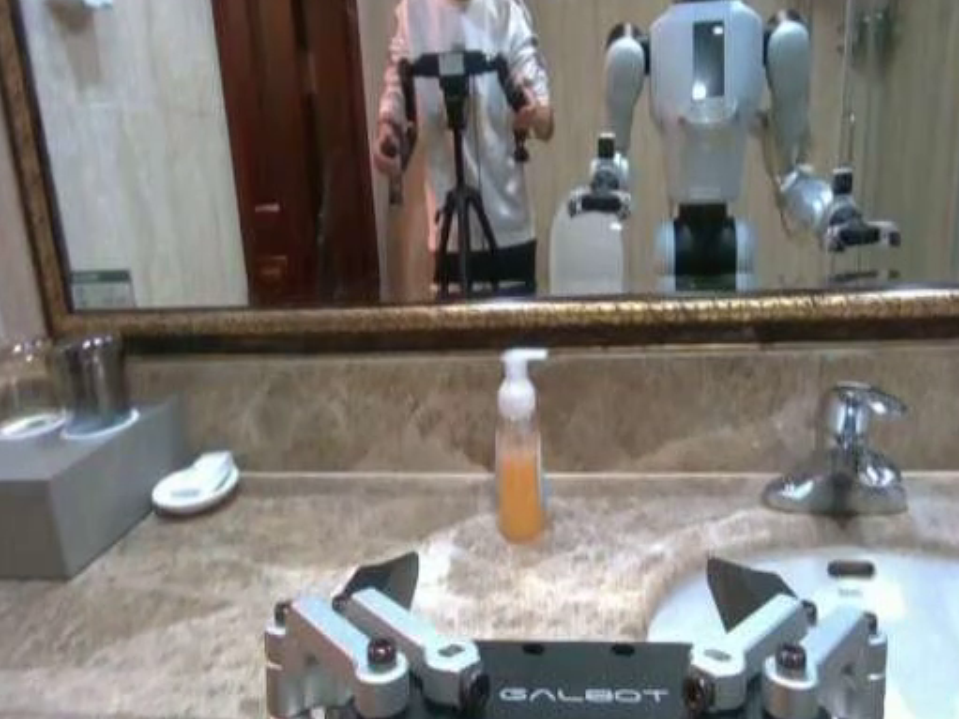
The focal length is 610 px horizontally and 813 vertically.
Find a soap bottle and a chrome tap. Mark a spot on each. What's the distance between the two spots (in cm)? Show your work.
Soap bottle: at (518, 438), depth ≈ 65.4 cm
Chrome tap: at (845, 477), depth ≈ 63.9 cm
Offset in the image plane ≈ 34.5 cm
Depth offset = 65.4 − 63.9 = 1.5 cm
Total distance = √(offset in the image plane² + depth offset²) = √(34.5² + 1.5²) = 34.5 cm
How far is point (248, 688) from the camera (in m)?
0.501
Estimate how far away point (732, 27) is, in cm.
132.9
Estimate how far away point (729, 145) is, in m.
1.340
